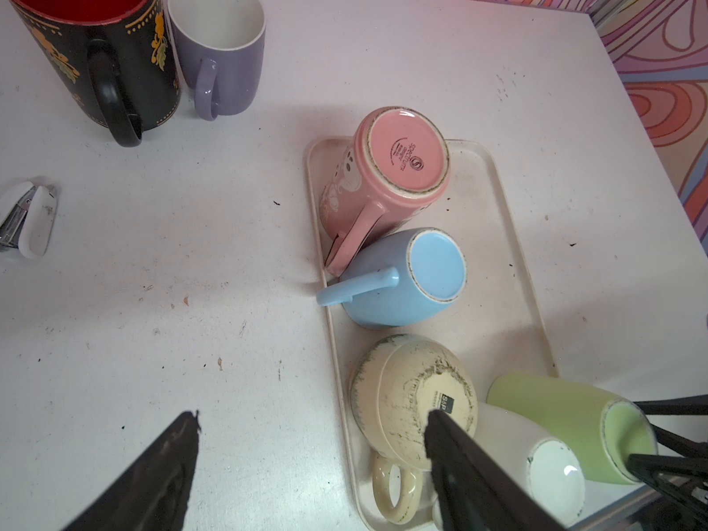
- The pale green mug located at (566, 414) closer than 200 mm to the fingertips? Answer in JSON.
- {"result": false}
- How far apart are the jaw tips and the stapler located at (23, 220) (millimetres)? No need to be exact. Answer in JSON.
- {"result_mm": 295}
